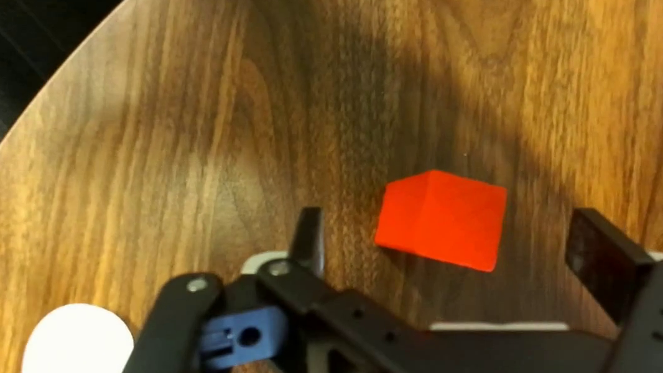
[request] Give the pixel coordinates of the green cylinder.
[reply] No green cylinder visible.
